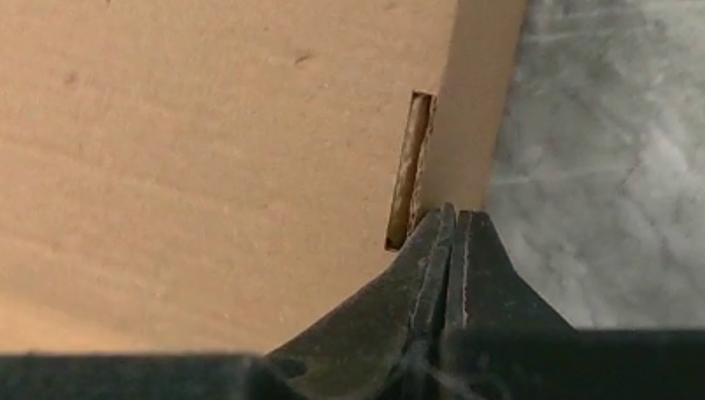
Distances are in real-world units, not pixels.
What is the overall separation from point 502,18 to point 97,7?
83 millimetres

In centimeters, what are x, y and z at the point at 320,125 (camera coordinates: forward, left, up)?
(14.7, 0.6, 1.4)

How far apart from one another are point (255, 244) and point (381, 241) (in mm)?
26

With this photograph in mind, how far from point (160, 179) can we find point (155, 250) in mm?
14

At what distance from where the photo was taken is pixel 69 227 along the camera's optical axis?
17.0 centimetres

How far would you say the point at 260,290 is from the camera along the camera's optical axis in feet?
0.510

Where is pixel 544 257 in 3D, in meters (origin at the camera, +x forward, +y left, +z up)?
(0.184, -0.047, -0.014)

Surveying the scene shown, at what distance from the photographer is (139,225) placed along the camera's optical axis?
0.164 m

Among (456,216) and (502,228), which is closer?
(456,216)

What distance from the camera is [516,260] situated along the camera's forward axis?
0.187 m

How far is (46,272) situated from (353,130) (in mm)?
75

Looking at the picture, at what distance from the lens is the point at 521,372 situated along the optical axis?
33mm

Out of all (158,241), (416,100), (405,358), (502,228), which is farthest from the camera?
(502,228)

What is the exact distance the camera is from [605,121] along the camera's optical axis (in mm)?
173

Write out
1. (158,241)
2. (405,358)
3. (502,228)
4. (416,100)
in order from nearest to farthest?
(405,358)
(416,100)
(158,241)
(502,228)

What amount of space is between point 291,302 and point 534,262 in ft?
0.212

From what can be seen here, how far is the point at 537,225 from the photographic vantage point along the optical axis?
0.184 metres

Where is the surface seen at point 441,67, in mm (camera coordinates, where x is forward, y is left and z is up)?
(137, -16, 24)

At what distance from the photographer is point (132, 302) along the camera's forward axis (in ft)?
0.547

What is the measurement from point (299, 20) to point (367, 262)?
4.7 cm

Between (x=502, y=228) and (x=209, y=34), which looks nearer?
(x=209, y=34)

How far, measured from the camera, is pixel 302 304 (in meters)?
0.153

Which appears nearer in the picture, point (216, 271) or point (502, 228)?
point (216, 271)
